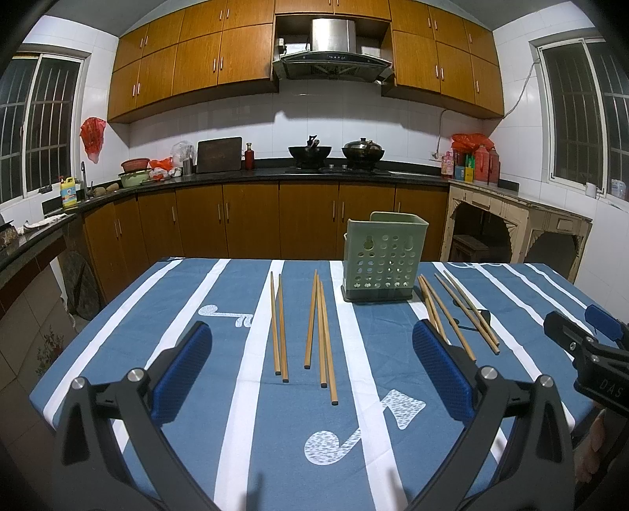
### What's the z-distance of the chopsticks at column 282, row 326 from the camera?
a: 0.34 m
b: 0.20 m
a

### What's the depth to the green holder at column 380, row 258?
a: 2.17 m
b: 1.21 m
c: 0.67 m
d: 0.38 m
d

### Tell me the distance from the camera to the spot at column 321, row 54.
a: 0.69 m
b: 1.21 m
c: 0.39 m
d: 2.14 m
b

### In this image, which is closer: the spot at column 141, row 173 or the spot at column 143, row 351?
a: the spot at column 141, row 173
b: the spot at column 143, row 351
b

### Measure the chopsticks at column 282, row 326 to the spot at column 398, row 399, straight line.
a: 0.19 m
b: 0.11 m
a

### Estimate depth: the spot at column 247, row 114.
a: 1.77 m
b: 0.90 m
a

